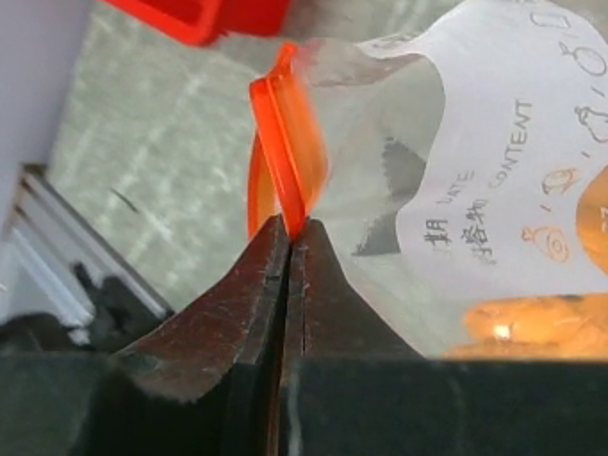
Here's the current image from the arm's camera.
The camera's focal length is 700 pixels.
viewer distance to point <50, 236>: 0.718 m
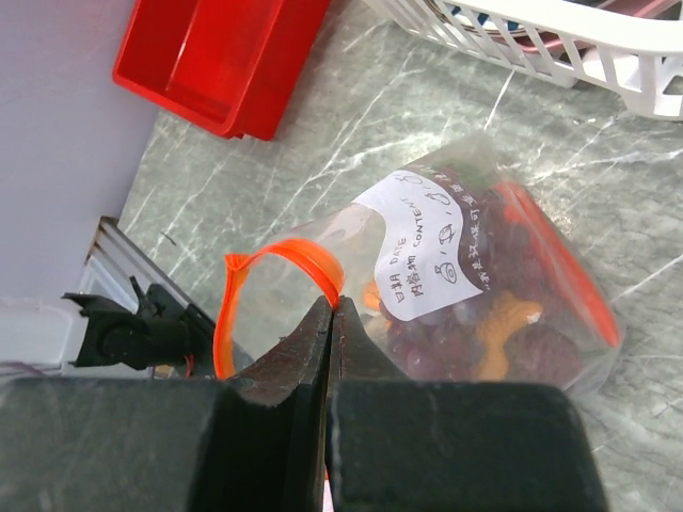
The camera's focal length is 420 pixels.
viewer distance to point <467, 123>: 0.382 m
